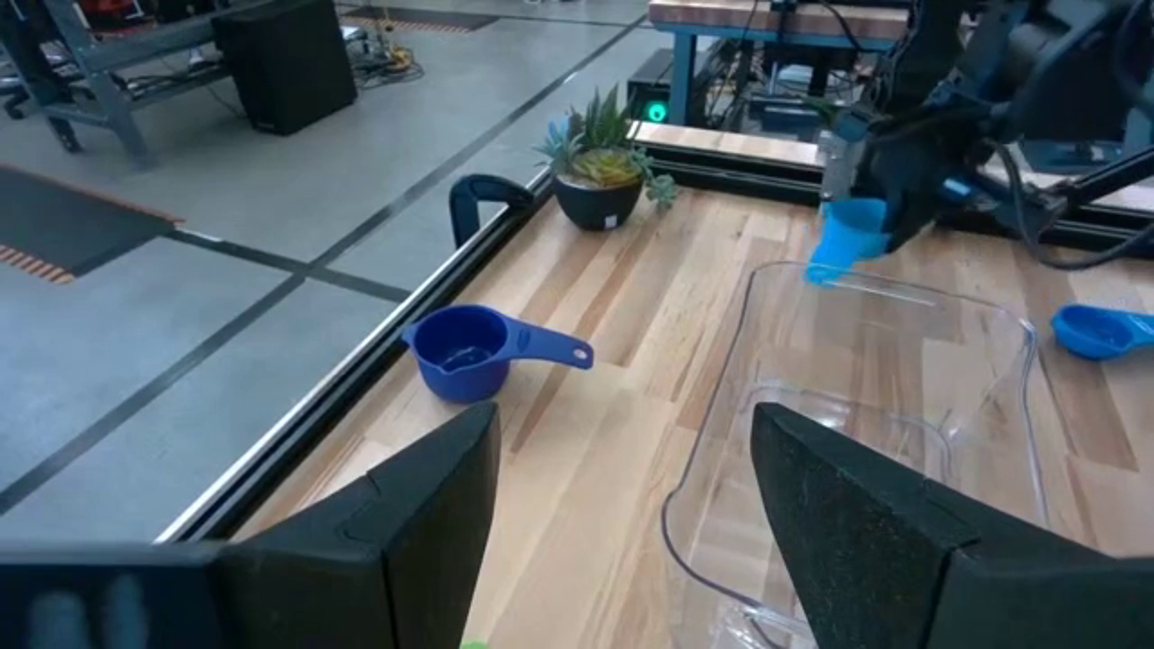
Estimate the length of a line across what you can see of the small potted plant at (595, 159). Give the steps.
Real size ≈ 12.5 cm
Edge pixels: (567, 114), (629, 213)
Size in the image = √((629 − 567)² + (213 − 114)²) = 117 px
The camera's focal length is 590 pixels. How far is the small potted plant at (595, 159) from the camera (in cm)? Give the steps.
Depth = focal length × real size / size in the image = 590 × 12.5 / 117 = 63.0 cm
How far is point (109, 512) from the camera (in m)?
1.400
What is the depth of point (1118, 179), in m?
0.550
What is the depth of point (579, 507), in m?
0.384
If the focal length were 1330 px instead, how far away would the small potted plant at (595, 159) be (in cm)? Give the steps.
Depth = focal length × real size / size in the image = 1330 × 12.5 / 117 = 142.1 cm
